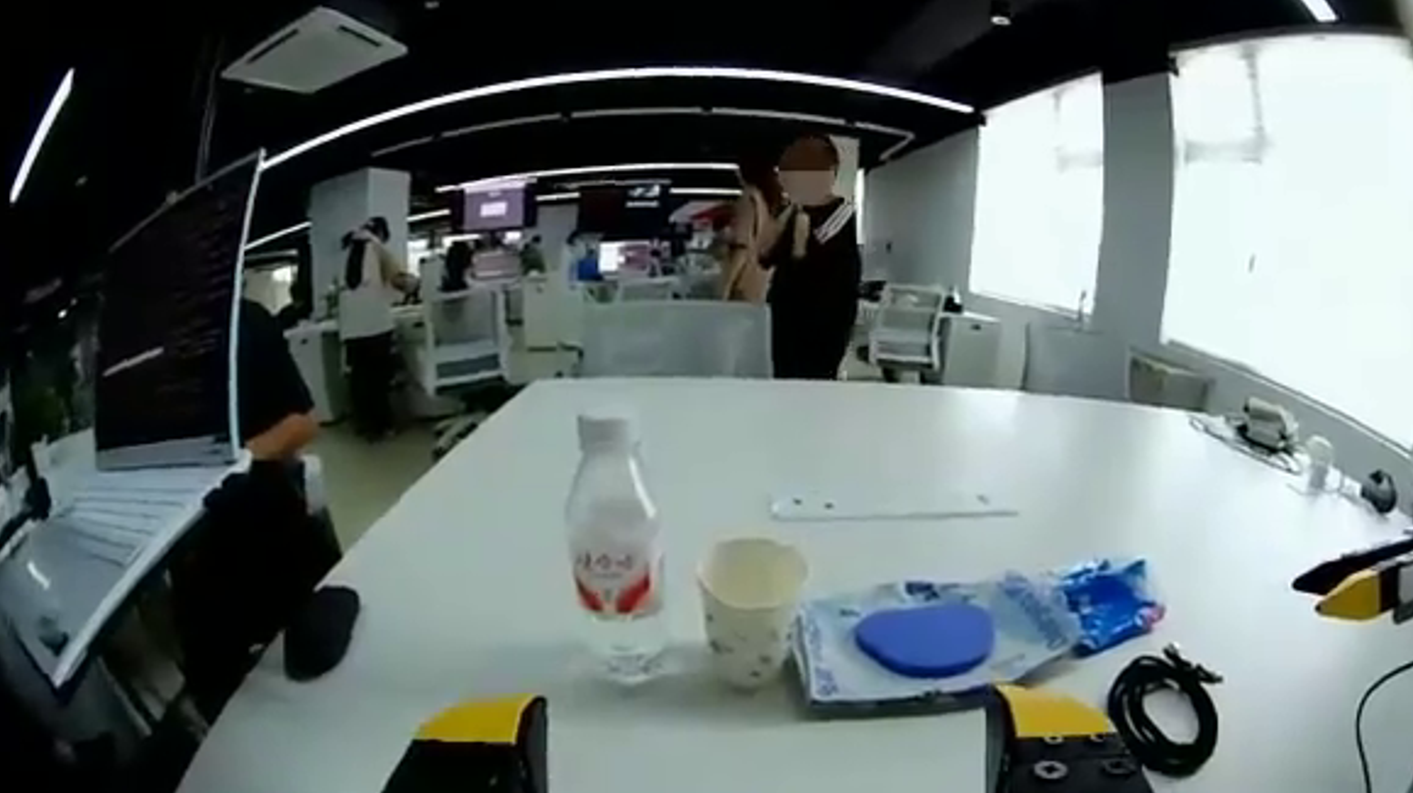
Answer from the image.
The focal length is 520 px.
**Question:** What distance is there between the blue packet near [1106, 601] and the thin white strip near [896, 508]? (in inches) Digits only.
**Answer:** 10.2

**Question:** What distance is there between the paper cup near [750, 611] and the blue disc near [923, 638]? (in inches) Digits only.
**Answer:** 5.8

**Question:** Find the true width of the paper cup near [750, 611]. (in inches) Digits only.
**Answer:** 2.1

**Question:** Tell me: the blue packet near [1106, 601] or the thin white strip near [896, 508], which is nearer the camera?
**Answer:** blue packet

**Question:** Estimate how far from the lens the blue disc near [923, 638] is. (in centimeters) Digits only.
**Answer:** 35.1

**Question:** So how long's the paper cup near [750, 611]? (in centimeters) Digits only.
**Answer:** 9.4

